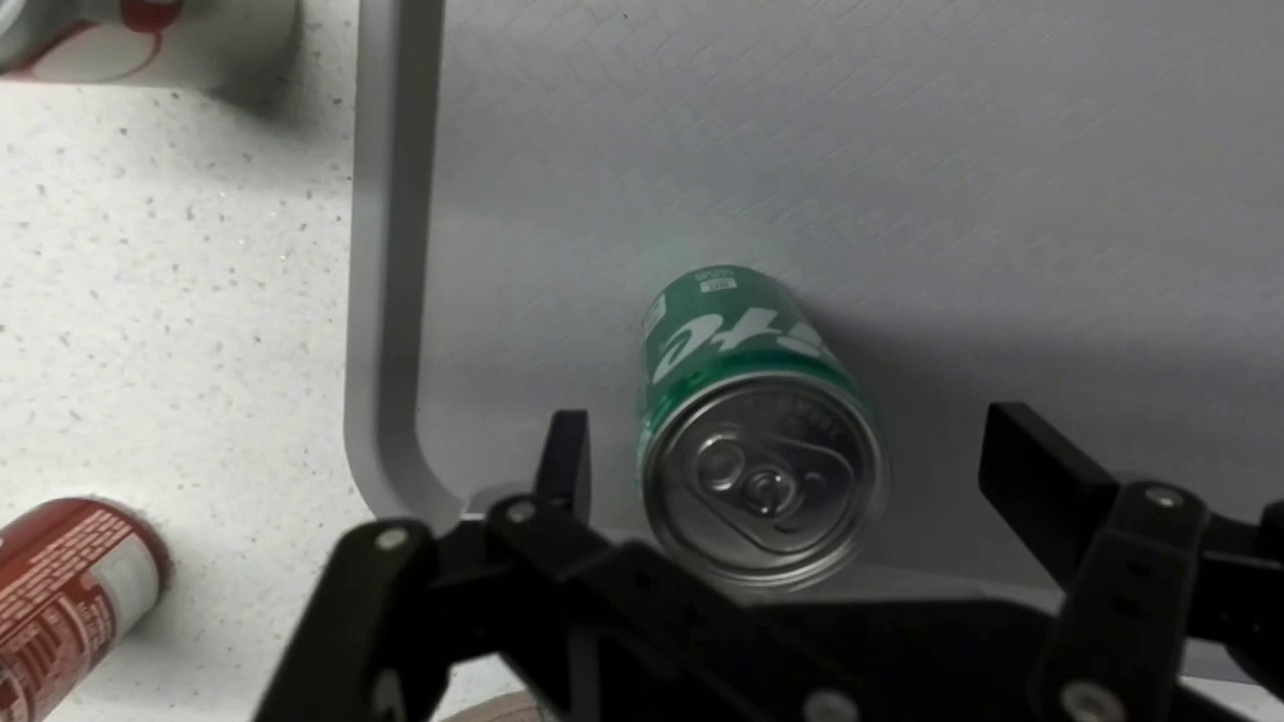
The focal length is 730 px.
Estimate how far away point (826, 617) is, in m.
0.09
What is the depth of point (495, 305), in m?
0.25
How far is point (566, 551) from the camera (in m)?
0.10
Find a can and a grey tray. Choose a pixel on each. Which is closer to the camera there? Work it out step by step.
Can: pixel (764, 472), depth ≈ 15.6 cm
Grey tray: pixel (987, 163), depth ≈ 23.8 cm
Depths: 15.6 < 23.8
Closer: can
